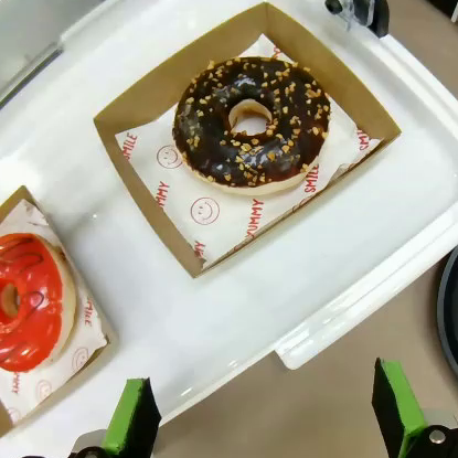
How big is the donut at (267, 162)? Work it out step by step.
True size ~ 9.0 cm
Opposite edges: (174, 116), (327, 135)
Size in pixels = sqrt((327 - 174)**2 + (135 - 116)**2) = 154 px
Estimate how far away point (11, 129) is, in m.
0.294
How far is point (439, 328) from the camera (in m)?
0.205
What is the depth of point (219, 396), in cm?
23.9
